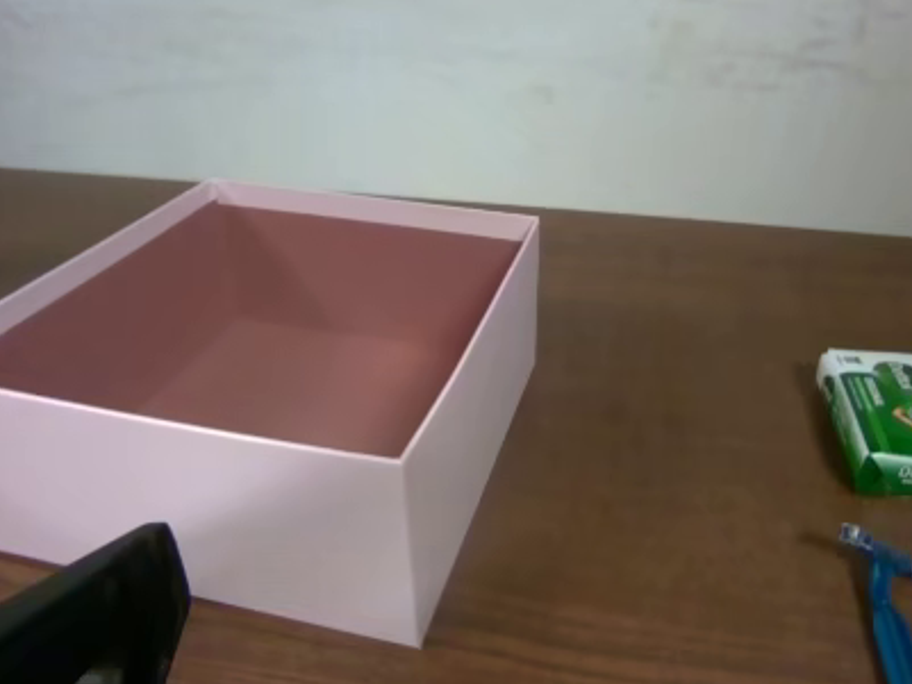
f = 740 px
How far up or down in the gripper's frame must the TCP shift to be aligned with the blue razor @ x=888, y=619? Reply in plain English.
For the arm to point straight at the blue razor @ x=888, y=619, its up/down shift in the gripper frame is 6.3 in down.
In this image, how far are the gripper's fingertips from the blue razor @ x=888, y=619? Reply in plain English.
The fingertips are 9.7 in from the blue razor @ x=888, y=619.
